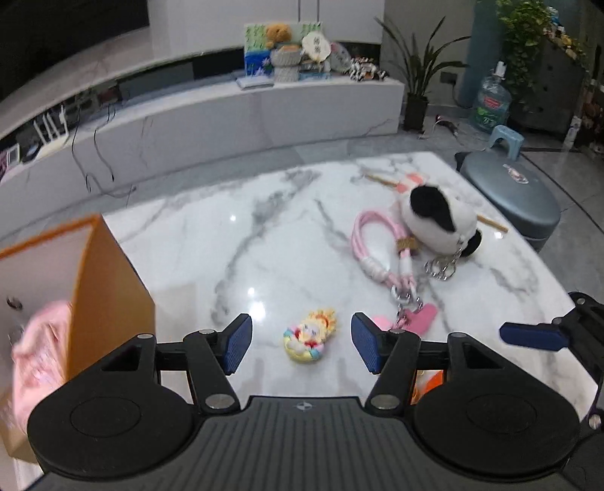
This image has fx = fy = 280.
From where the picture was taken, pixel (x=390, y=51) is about 1274 mm away.
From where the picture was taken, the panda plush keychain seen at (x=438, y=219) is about 242 mm away.
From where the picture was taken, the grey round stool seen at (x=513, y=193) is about 398 mm away.
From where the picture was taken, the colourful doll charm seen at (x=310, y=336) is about 213 mm away.
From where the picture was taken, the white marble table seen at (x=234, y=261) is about 287 mm away.
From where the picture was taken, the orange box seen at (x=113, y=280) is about 169 mm away.
